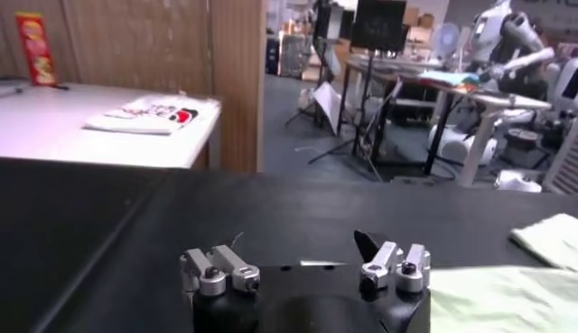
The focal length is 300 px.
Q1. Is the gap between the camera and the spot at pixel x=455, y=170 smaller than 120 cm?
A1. nope

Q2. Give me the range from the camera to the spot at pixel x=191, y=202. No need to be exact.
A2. about 44 cm

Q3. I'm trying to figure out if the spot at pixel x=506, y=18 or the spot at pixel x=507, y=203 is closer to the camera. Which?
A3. the spot at pixel x=507, y=203

